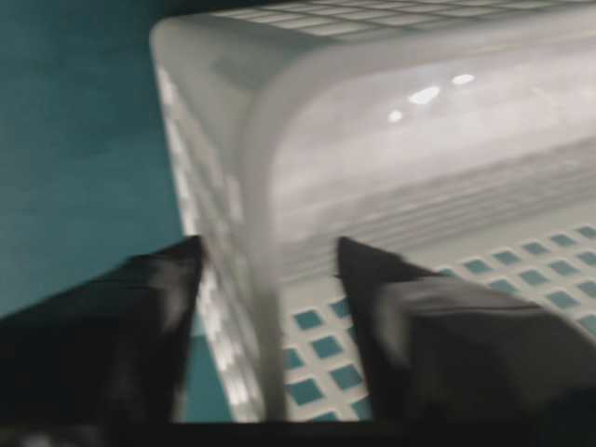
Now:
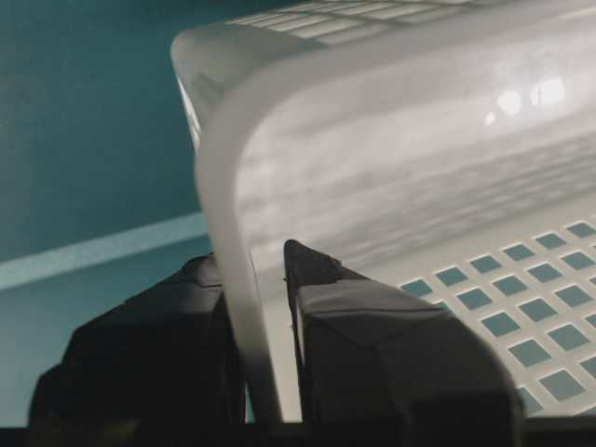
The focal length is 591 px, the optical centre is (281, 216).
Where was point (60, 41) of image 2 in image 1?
[104, 103]
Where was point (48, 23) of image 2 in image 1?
[92, 82]
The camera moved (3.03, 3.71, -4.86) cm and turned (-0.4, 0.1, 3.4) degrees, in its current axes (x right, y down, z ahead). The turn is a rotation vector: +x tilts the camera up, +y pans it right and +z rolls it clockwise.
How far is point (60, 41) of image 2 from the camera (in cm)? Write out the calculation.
Match in image 1: (104, 103)
Lens distortion: small
With the camera's turn undone = (104, 103) rotated by (0.4, -0.1, -3.4) degrees = (96, 109)
Parallax in y = 109 - 41 = 68 px
Pixels from centre = 109 - 216 = -107 px
Depth = (focal length * move down - pixels from centre * move ahead) / parallax = (591 * 3.71 - (-107) * (-4.86)) / 68 = (2192.61 - 520.02) / 68 = 1672.59 / 68 = 24.6 cm
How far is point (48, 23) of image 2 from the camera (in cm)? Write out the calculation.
Match in image 1: (92, 82)
Lens distortion: small
With the camera's turn undone = (92, 82) rotated by (0.4, -0.1, -3.4) degrees = (83, 89)
Parallax in y = 89 - 23 = 66 px
Pixels from centre = 89 - 216 = -127 px
Depth = (focal length * move down - pixels from centre * move ahead) / parallax = (591 * 3.71 - (-127) * (-4.86)) / 66 = (2192.61 - 617.22) / 66 = 1575.39 / 66 = 23.9 cm
